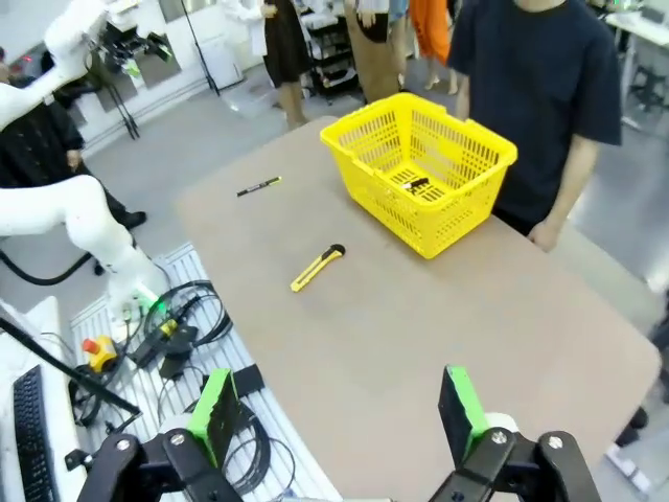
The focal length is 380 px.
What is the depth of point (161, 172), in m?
2.949
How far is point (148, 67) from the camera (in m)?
3.478
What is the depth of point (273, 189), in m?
1.003
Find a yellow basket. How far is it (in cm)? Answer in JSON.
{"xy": [398, 141], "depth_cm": 90.8}
